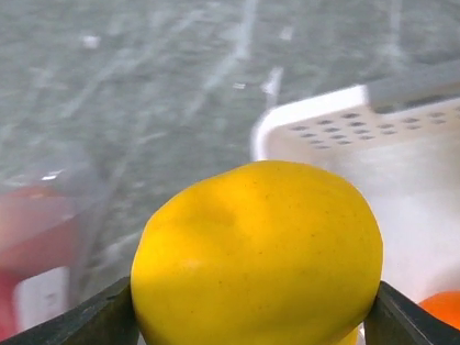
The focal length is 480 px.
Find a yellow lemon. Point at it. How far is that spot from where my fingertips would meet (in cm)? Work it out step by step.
Where the fingertips would meet: at (255, 289), depth ≈ 14.9 cm
Yellow lemon: at (257, 273), depth ≈ 11.6 cm
Ahead = object depth - fingertip depth = 11.6 - 14.9 = -3.3 cm
Right of the fingertips ≈ 0.2 cm
Down from the fingertips ≈ -0.8 cm
Straight-line distance = √(ahead² + right² + down²) = √((-3.3)² + 0.2² + (-0.8)²) = 3.4 cm
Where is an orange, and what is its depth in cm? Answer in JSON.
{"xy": [458, 308], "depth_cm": 25.5}
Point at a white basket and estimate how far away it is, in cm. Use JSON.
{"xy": [412, 154], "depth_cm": 31.4}
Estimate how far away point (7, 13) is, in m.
0.446
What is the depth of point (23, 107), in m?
0.438
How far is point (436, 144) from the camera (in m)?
0.309
